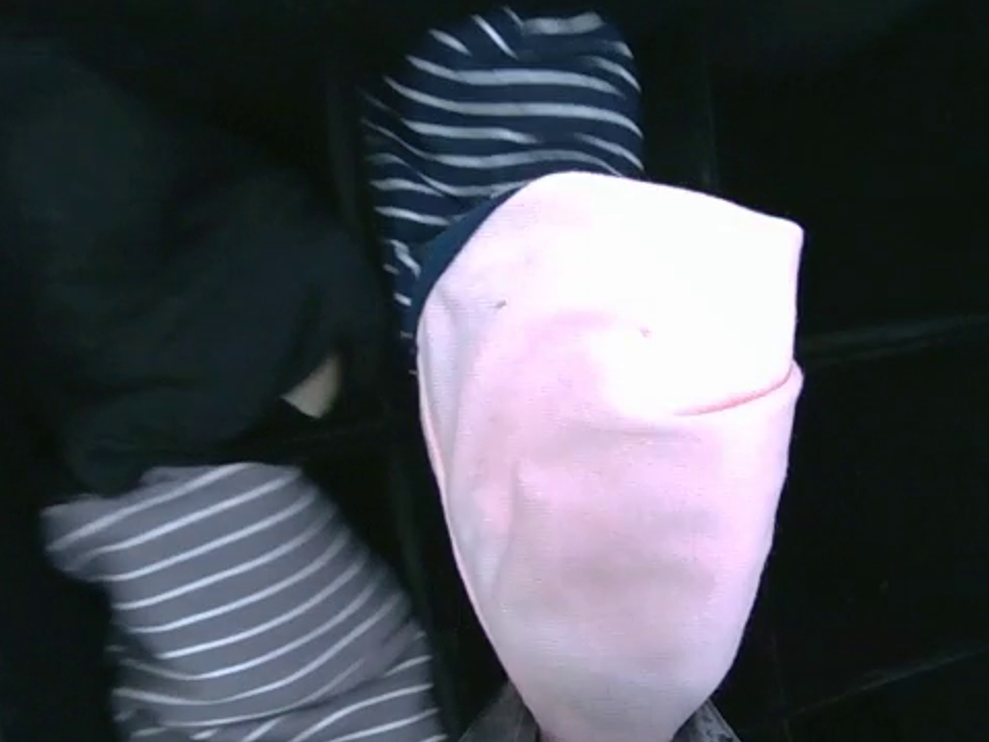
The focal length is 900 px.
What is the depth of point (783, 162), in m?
0.255
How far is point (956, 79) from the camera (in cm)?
21.7
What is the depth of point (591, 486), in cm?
11.5
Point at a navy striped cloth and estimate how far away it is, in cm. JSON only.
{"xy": [500, 110], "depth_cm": 18.9}
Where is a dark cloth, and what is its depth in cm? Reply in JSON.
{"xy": [172, 282], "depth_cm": 17.6}
